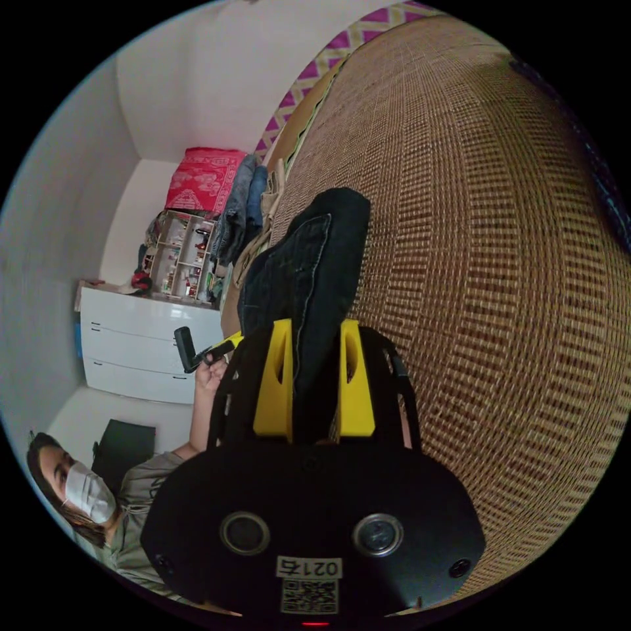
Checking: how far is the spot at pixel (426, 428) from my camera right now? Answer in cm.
11.4 cm

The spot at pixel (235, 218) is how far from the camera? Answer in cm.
43.0 cm

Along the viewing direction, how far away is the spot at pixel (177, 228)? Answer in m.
2.136 m

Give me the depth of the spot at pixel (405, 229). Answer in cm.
15.0 cm

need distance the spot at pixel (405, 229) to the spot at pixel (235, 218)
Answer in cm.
45.2 cm

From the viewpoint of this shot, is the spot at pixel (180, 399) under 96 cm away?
No

